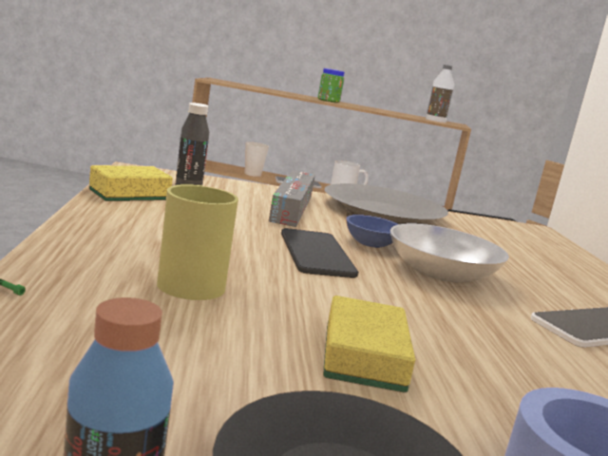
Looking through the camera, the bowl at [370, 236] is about 86.3 centimetres away.
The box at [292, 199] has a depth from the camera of 91.0 centimetres.
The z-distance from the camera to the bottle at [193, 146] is 100.9 centimetres.
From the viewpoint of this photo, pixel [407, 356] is 50.2 centimetres away.
